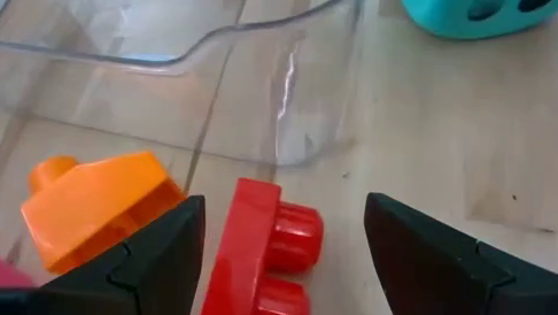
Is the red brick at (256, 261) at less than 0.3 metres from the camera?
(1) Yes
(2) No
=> (1) Yes
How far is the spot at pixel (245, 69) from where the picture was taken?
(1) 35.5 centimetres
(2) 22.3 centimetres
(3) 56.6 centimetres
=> (2) 22.3 centimetres
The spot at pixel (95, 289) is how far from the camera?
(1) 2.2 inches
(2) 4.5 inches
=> (1) 2.2 inches
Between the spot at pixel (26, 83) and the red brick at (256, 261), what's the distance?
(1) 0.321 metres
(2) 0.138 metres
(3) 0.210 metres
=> (3) 0.210 metres
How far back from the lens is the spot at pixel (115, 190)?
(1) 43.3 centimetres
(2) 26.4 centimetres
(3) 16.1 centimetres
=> (3) 16.1 centimetres
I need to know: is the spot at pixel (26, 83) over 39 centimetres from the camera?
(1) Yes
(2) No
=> (2) No
